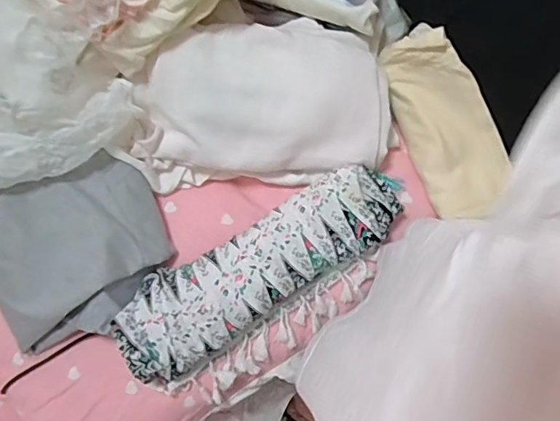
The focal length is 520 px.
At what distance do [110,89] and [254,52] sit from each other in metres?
0.160

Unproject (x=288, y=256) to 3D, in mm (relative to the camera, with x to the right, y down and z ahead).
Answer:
(9, 48, 543)

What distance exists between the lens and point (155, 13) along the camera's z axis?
0.520 meters

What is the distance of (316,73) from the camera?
56.3 centimetres

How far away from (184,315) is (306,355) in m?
0.140

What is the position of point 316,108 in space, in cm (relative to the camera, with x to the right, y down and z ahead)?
(4.0, -11.2, 56.8)

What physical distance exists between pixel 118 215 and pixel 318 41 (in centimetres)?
28.7

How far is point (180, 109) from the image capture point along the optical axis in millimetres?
565

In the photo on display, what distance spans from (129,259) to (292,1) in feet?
1.096

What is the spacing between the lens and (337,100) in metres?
0.570

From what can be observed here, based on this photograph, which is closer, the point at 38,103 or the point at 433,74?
the point at 38,103

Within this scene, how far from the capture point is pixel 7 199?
54.9 centimetres

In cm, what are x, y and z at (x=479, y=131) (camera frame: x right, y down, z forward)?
(22.6, -8.9, 58.5)

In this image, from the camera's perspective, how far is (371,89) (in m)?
0.573

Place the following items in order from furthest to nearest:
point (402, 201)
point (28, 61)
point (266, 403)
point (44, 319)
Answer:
point (266, 403)
point (402, 201)
point (44, 319)
point (28, 61)

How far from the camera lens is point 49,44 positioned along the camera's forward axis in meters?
0.490

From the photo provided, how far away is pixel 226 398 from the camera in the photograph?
591 millimetres

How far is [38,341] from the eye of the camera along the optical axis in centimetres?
56.0

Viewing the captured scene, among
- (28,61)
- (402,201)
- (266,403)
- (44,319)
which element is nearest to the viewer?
(28,61)

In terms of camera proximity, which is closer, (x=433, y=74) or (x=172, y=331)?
(x=172, y=331)

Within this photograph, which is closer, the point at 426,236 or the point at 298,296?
the point at 426,236

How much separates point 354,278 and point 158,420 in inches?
10.55

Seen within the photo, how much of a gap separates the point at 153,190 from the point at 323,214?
0.664 ft
